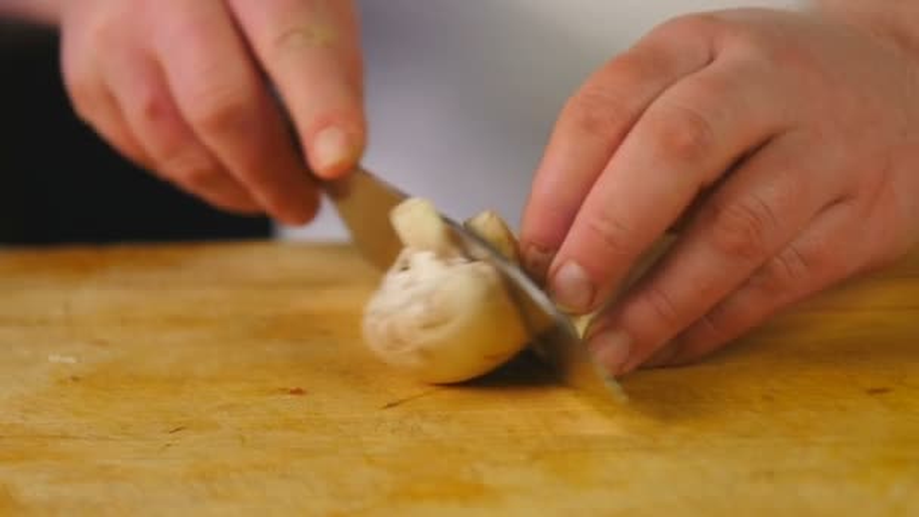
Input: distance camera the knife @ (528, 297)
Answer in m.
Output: It's 0.429 m away.
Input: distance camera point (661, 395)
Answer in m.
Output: It's 0.437 m away.
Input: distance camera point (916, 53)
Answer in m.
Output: It's 0.488 m away.
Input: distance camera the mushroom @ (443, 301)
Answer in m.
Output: It's 0.439 m away.
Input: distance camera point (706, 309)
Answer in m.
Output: It's 0.444 m away.
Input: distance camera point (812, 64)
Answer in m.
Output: It's 0.455 m away.
